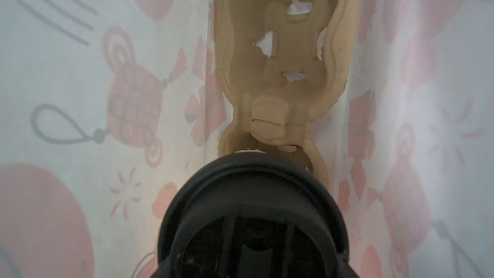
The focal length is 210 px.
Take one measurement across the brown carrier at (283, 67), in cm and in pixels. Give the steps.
Physical span ≈ 10.2 cm
Opposite edges: (215, 60), (348, 74)
Span in pixels = √((348 − 215)² + (74 − 60)²) = 134 px
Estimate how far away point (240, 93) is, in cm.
17.5
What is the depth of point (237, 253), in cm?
7.8
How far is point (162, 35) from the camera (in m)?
0.110
